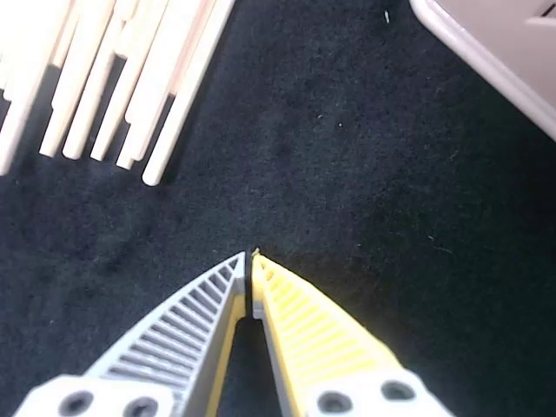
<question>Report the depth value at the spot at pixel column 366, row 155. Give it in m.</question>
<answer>0.146 m</answer>
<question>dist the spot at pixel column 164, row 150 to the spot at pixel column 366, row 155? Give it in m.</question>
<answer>0.079 m</answer>
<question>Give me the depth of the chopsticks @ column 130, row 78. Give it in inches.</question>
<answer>6.3 in</answer>
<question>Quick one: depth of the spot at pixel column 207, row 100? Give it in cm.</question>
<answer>15.7 cm</answer>
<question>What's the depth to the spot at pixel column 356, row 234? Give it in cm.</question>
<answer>14.5 cm</answer>
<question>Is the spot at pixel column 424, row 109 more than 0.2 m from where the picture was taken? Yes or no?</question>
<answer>No</answer>
